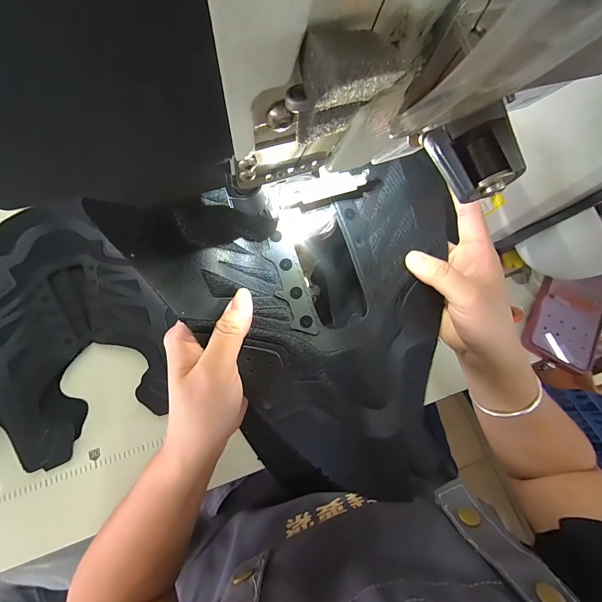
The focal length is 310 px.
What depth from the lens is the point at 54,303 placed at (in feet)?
1.233

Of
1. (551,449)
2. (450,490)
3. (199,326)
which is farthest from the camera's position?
(551,449)

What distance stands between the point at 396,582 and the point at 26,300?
46.4 cm

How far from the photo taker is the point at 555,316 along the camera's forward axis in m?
0.391

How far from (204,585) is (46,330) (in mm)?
347

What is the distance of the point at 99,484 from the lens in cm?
32.4

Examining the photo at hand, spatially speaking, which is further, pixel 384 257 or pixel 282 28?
pixel 282 28

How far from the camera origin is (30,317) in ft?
1.186

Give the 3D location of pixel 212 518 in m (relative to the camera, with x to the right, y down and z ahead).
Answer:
(-0.124, 0.302, 0.426)

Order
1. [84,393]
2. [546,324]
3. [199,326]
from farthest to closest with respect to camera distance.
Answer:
[546,324] > [84,393] > [199,326]

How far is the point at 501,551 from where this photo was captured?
211 mm

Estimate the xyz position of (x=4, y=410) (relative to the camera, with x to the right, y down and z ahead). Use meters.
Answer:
(-0.309, 0.115, 0.320)

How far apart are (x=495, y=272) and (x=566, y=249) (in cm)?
17.1

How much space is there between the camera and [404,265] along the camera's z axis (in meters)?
0.243

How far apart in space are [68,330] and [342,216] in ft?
1.162

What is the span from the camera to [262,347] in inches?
8.16

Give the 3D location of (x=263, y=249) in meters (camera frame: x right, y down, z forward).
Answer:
(-0.026, -0.036, 0.216)

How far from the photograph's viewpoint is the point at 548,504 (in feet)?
0.910

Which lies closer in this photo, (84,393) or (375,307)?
(375,307)

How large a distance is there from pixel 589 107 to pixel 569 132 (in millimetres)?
21

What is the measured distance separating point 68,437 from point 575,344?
599 mm

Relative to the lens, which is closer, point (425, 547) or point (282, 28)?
point (425, 547)

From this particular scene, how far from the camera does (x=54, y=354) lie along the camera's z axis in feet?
1.166
